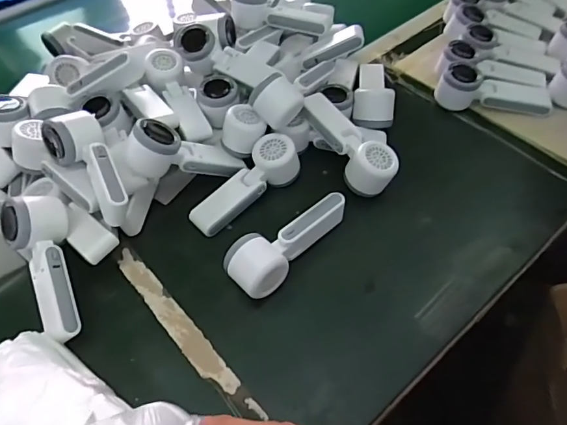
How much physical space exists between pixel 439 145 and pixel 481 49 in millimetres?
190

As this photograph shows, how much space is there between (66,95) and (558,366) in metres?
0.765

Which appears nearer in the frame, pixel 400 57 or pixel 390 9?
pixel 400 57

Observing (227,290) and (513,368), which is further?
(513,368)

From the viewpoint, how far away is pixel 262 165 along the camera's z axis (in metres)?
0.595

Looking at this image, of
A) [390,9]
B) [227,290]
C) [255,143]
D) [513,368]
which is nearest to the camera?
[227,290]

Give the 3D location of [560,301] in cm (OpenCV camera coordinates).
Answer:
(57.5, 18.6, 93.2)

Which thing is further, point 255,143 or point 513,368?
point 513,368

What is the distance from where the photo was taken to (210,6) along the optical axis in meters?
0.761

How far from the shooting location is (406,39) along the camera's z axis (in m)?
0.809

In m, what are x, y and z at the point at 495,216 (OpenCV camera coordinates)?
(0.264, 0.005, 0.559)

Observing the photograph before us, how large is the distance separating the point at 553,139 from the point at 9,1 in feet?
3.836

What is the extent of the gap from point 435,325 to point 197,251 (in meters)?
0.297

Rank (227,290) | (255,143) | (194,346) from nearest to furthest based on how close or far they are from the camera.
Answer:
(194,346) → (227,290) → (255,143)

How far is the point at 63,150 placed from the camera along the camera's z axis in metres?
0.546

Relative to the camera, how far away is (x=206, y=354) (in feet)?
1.584

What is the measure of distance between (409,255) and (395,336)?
4.23 inches

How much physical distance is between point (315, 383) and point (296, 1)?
26.22 inches

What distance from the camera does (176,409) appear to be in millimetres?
344

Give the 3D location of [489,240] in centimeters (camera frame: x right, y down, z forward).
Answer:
(25.3, 3.4, 55.1)

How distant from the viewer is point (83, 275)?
551 millimetres

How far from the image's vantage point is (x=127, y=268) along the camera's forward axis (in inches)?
21.83

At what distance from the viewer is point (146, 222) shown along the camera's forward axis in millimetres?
599
